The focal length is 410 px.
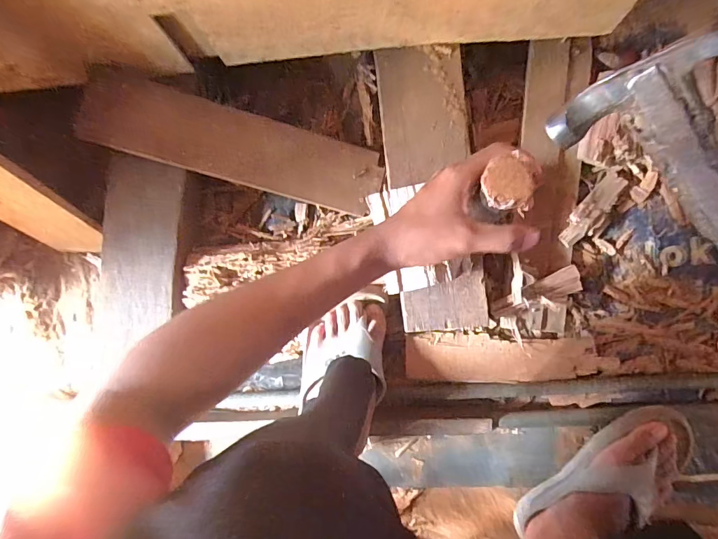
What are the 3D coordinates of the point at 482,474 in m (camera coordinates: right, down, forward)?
(0.188, 0.312, 0.630)

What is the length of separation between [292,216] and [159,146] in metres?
0.20

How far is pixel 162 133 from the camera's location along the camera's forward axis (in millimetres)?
569

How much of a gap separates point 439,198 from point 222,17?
347mm

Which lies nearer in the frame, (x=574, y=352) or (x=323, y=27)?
(x=323, y=27)

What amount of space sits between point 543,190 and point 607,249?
131 mm

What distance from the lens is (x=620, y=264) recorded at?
0.61 m

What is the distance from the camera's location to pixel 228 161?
588mm

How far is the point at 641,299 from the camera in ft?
1.97

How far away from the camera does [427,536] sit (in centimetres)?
65.6

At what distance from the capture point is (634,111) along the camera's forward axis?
0.782ft

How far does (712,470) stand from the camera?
1.908ft

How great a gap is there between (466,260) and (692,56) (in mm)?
337

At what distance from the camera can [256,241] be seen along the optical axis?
0.63 meters

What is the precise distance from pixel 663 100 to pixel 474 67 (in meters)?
0.43

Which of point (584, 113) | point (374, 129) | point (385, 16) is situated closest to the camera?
point (584, 113)

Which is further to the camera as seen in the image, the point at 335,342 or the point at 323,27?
the point at 335,342

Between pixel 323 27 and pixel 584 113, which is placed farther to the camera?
pixel 323 27

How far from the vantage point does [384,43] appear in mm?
537

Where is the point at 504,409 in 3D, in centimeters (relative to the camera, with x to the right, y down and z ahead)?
(21.6, 20.7, 61.3)

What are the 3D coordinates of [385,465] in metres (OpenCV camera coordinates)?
(0.041, 0.306, 0.645)

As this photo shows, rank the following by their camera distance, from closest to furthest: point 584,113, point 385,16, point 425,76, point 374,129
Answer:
point 584,113, point 385,16, point 425,76, point 374,129

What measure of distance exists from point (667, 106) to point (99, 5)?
1.795 ft
